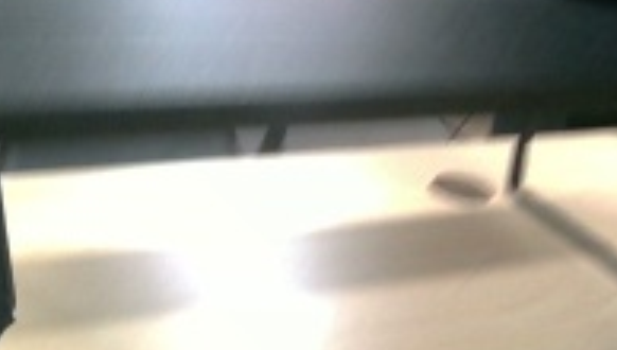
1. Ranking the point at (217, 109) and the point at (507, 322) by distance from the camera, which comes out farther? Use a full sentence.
Of the point at (217, 109) and the point at (507, 322), the camera is farther from the point at (507, 322).
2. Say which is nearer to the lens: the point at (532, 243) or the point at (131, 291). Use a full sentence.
Between the point at (532, 243) and the point at (131, 291), the lens is nearest to the point at (131, 291).
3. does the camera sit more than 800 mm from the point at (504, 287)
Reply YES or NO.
NO
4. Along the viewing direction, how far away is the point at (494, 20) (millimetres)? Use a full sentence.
The range from the camera to the point at (494, 20) is 399 mm.
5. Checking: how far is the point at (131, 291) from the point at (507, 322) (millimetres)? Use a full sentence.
Between the point at (131, 291) and the point at (507, 322), the distance is 232 mm.
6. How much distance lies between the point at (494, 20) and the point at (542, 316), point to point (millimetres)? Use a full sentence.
The direct distance between the point at (494, 20) and the point at (542, 316) works out to 185 mm.
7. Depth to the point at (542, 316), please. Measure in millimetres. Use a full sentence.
The camera is separated from the point at (542, 316) by 441 mm.
